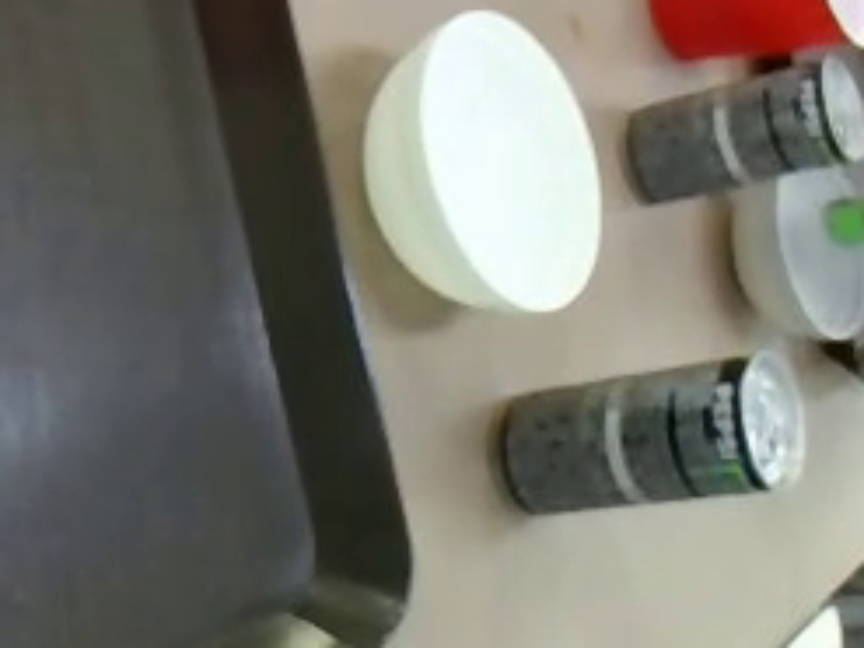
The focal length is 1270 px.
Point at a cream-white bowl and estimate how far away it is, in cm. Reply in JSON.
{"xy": [487, 162], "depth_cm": 43.8}
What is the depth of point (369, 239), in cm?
45.6
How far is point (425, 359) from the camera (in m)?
0.476
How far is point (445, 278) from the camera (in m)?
0.442
